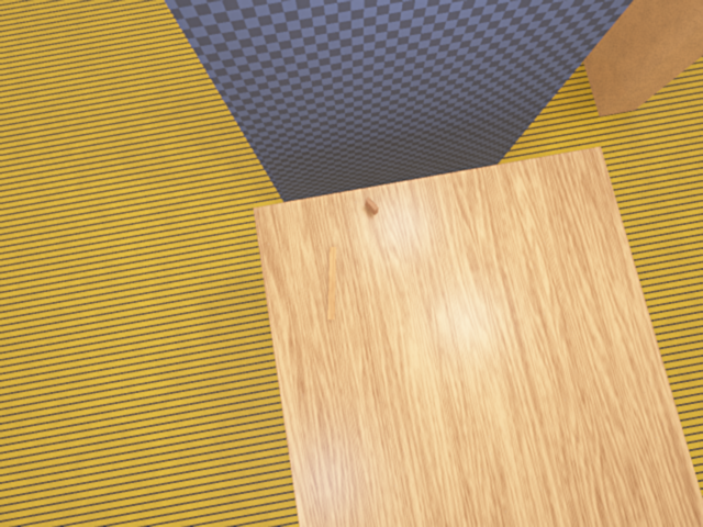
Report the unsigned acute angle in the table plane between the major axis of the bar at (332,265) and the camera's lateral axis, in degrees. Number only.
89
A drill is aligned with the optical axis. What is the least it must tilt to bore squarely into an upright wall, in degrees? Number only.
81
